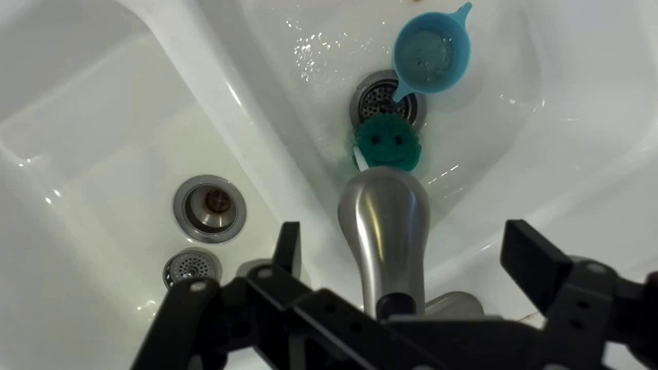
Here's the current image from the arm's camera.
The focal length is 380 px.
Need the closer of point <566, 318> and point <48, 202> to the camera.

point <566, 318>

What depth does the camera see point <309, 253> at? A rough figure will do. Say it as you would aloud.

forty-three centimetres

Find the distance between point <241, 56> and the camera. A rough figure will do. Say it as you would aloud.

forty-one centimetres

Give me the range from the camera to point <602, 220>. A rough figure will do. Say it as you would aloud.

thirty-nine centimetres

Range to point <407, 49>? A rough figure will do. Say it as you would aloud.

fifty-two centimetres

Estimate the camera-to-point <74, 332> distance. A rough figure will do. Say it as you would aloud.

fifty-four centimetres

